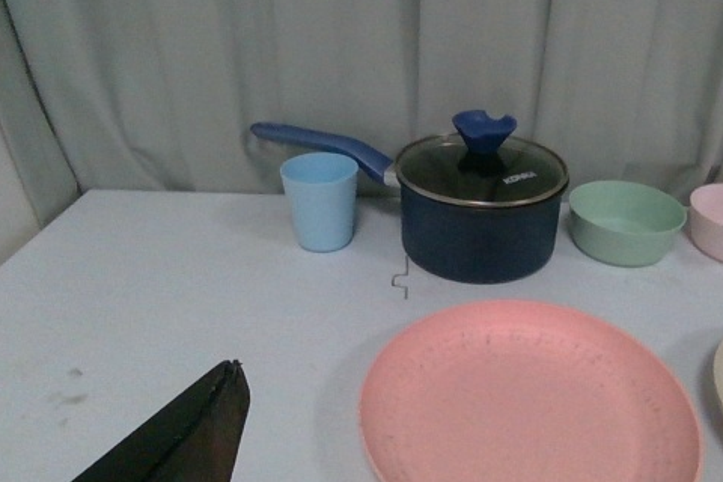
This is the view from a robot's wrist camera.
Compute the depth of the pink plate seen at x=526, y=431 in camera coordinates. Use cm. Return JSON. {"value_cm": 42.8}
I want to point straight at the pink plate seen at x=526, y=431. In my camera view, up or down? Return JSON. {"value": "down"}
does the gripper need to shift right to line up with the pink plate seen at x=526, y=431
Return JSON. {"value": true}
